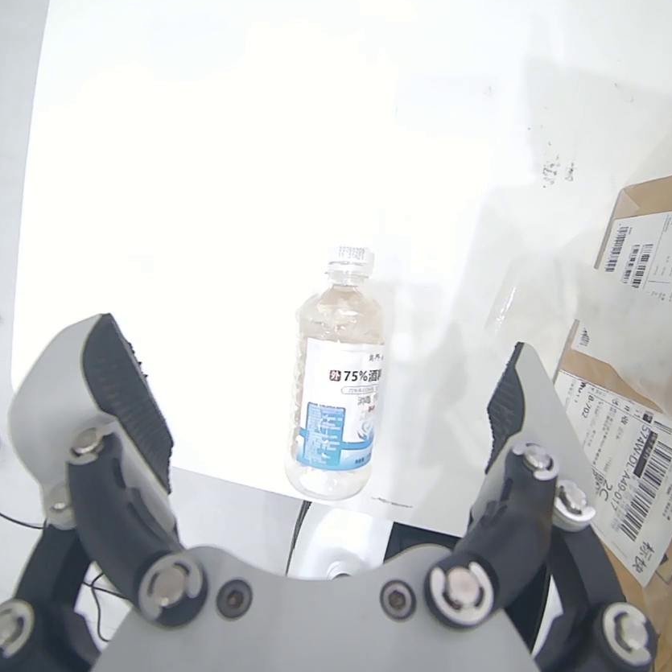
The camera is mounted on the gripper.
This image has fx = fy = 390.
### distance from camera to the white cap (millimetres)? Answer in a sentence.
The camera is 261 mm from the white cap.

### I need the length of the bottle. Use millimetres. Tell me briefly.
181 mm or so.

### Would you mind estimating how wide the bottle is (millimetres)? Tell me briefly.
58 mm or so.

